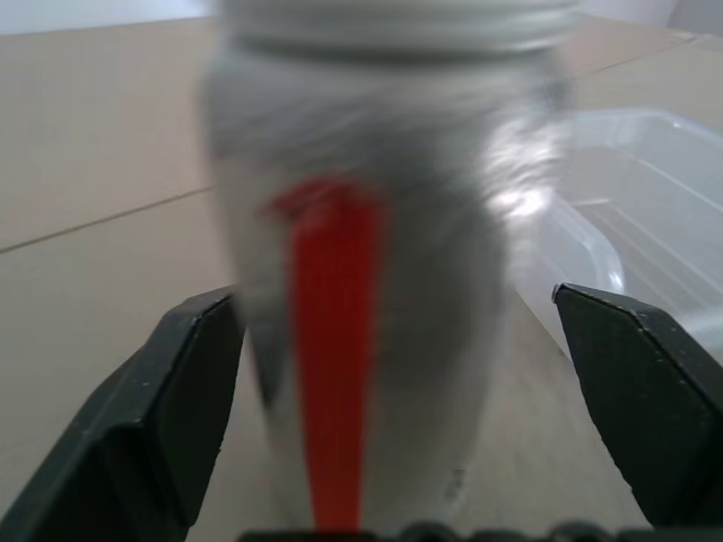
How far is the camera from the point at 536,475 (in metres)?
0.107

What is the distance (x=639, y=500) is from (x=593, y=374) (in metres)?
0.022

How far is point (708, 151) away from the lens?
0.182 metres

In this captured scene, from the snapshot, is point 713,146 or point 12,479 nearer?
point 12,479

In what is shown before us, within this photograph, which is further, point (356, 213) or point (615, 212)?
point (615, 212)

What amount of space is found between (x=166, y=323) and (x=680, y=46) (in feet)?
2.098

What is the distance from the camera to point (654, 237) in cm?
19.0

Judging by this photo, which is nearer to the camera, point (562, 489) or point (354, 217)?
point (354, 217)

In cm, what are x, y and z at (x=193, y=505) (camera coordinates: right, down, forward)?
(-2.6, 3.6, 6.9)

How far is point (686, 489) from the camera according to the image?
0.063 meters

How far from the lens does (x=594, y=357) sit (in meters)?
0.085

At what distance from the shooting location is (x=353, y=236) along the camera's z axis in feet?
0.178

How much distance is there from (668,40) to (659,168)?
1.525ft

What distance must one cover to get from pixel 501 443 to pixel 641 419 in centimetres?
4.6

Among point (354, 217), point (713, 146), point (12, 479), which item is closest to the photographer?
point (354, 217)

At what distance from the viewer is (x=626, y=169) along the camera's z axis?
207mm

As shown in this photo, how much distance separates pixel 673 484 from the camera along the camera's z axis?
0.213 feet

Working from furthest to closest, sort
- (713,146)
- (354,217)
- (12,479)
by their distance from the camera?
(713,146), (12,479), (354,217)

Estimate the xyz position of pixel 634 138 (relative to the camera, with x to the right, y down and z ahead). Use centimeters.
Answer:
(12.6, -6.2, 20.3)

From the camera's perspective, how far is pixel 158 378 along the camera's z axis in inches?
2.45

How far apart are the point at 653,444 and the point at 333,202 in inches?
2.45

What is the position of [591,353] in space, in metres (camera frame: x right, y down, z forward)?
(0.045, 0.016, 0.086)
